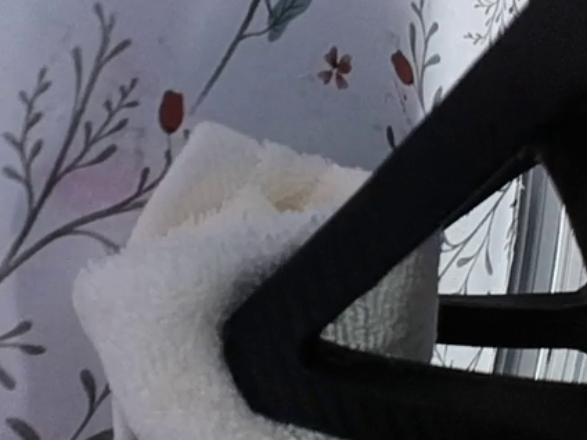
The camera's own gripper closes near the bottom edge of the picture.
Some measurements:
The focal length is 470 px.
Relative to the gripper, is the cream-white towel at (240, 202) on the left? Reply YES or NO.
YES
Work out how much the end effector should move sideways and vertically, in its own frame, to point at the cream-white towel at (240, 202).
1.9 centimetres left and 4.4 centimetres up
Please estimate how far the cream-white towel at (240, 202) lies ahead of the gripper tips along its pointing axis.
~1.9 centimetres
